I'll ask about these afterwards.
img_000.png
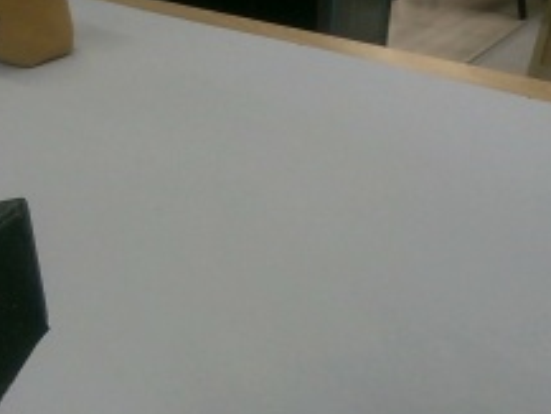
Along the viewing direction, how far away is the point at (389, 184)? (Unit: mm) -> 306
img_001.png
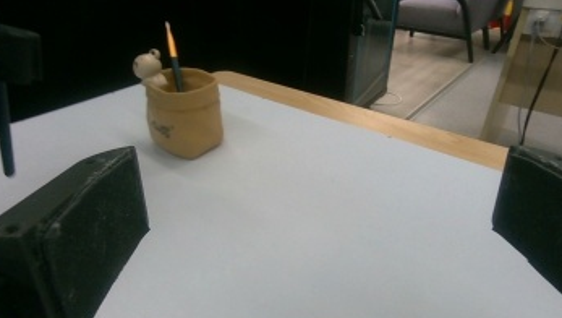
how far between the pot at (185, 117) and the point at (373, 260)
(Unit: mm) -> 225
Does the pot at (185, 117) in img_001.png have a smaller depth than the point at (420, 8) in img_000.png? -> yes
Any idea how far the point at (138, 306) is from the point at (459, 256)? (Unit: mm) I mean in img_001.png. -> 232
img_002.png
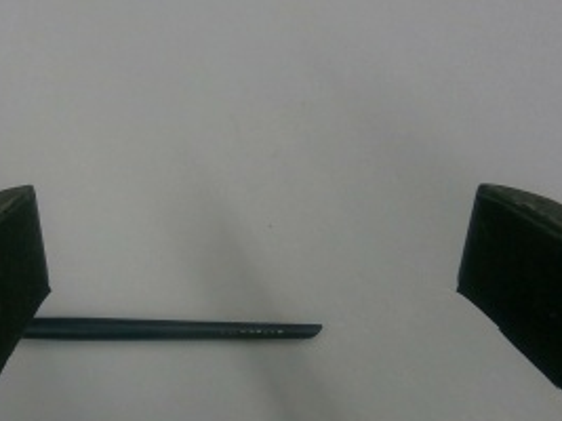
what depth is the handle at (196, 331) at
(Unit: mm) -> 165
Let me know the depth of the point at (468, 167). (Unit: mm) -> 215
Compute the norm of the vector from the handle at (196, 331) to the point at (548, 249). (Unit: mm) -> 119
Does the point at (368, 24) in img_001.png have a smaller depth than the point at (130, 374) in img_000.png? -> no
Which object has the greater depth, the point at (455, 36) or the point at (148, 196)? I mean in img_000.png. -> point at (455, 36)
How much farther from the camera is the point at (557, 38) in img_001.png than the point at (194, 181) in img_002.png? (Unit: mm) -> 988
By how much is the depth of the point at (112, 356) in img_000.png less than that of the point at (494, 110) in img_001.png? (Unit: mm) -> 1242
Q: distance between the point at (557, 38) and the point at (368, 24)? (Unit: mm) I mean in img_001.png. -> 736
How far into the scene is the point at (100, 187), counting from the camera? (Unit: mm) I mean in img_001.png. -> 76
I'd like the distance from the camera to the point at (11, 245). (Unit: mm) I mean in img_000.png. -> 83
